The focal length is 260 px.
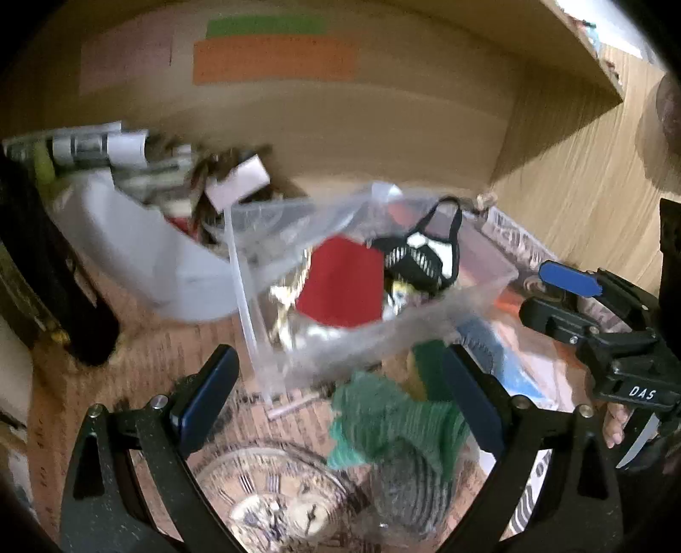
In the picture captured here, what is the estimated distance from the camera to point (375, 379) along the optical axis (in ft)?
0.558

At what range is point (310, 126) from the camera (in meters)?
0.308

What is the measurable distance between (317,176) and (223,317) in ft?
0.795

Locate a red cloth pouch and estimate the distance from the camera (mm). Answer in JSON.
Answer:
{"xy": [341, 281], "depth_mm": 203}

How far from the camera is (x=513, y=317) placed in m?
0.269

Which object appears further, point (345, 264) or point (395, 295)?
point (395, 295)

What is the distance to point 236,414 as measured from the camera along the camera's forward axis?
6.59 inches

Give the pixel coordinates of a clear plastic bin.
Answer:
(468,298)

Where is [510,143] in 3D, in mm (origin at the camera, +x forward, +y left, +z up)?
(371, -319, 248)

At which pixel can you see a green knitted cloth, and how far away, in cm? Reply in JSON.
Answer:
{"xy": [396, 421], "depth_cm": 12.8}

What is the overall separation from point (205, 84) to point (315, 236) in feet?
0.799

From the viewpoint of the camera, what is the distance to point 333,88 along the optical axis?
0.906ft

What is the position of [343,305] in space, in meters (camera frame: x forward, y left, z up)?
(0.197, -0.002, -0.023)

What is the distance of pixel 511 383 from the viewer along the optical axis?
7.96 inches

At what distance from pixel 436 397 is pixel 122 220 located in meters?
0.299

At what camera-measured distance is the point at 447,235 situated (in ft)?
0.995

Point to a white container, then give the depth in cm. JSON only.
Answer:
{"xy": [128, 247], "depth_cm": 18.1}

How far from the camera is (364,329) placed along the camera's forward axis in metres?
0.152

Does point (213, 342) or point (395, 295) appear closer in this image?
point (213, 342)

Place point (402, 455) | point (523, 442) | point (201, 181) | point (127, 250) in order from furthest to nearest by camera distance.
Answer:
point (201, 181) > point (127, 250) > point (402, 455) > point (523, 442)

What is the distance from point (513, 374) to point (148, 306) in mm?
367
